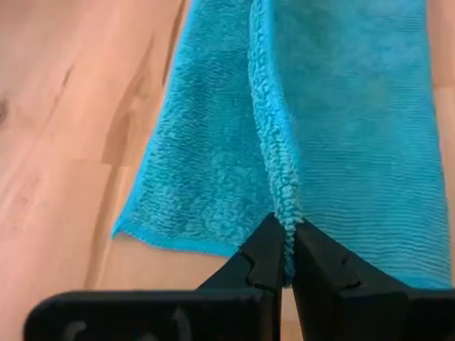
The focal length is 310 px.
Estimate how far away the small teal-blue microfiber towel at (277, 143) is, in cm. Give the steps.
True size ~ 15.2 cm
Edges: (149, 143), (438, 143)
Size in the image = 438 - 149 = 289 px
Distance from the camera = focal length * true size / size in the image = 310 * 15.2 / 289 = 16.3 cm
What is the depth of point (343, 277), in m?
0.062
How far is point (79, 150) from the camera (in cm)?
15.8
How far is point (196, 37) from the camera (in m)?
0.174
